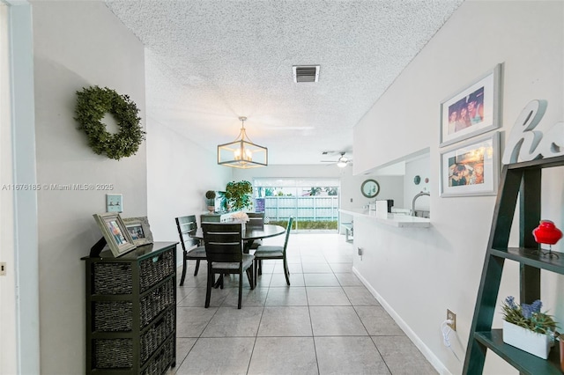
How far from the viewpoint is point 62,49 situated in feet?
4.03

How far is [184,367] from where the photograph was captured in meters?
1.83

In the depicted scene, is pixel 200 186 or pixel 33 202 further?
pixel 200 186

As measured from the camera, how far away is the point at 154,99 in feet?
9.64

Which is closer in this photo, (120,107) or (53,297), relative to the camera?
(53,297)

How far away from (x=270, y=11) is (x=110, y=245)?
65.7 inches

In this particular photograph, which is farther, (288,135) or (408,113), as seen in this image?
(288,135)

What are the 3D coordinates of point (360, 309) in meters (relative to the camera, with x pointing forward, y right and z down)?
(2.73, 0.89, 1.38)

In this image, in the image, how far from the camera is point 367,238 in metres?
3.48

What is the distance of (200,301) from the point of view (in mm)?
2992

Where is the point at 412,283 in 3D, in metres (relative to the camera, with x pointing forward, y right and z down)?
(2.13, 1.15, 0.85)

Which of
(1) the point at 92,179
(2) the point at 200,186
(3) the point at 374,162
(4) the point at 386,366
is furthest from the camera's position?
(2) the point at 200,186

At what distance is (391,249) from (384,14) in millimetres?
2142

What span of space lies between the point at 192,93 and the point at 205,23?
1205 mm

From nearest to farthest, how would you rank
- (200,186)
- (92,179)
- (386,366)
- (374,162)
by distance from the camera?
(92,179) → (386,366) → (374,162) → (200,186)

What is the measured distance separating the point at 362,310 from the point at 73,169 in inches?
113

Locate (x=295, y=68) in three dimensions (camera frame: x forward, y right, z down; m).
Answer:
(2.16, 0.12, -1.06)

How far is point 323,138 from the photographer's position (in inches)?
189

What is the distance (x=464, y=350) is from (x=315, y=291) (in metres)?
1.94

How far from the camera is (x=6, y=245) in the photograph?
1.02 metres

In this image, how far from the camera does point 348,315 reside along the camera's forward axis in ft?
8.52

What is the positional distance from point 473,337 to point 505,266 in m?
0.43

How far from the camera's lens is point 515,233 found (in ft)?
3.80
